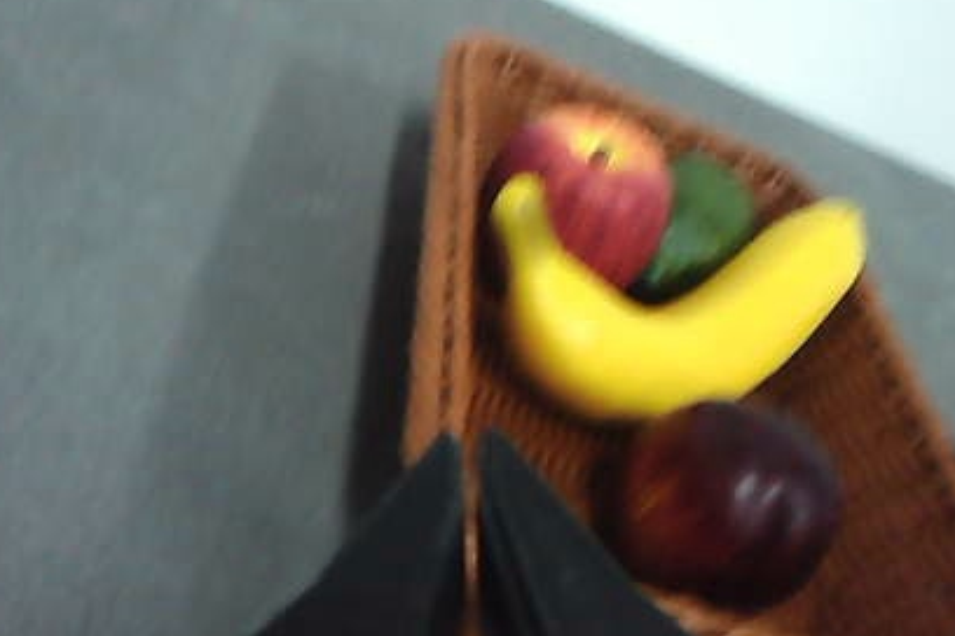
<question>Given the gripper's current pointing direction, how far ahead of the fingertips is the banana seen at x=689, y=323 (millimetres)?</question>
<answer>224</answer>
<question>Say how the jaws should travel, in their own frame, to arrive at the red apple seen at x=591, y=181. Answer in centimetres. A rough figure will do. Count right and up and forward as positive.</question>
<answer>[4, -5, 25]</answer>
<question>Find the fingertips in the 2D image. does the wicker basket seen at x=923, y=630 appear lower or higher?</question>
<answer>Lower.</answer>
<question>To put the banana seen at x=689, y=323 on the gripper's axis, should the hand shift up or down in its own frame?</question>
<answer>down</answer>
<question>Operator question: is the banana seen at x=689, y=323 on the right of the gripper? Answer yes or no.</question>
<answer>Yes.</answer>
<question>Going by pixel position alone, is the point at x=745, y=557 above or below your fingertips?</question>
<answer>Below.</answer>
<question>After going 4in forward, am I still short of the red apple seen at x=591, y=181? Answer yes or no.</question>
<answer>Yes.</answer>
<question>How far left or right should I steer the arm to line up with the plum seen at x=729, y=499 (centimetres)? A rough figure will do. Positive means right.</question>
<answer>7</answer>
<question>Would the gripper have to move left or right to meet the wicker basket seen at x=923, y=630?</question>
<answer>right</answer>
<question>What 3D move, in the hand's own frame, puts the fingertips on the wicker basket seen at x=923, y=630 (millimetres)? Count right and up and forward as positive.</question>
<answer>[135, -160, 151]</answer>
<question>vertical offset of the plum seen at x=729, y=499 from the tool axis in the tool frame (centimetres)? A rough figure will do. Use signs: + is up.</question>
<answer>-11</answer>
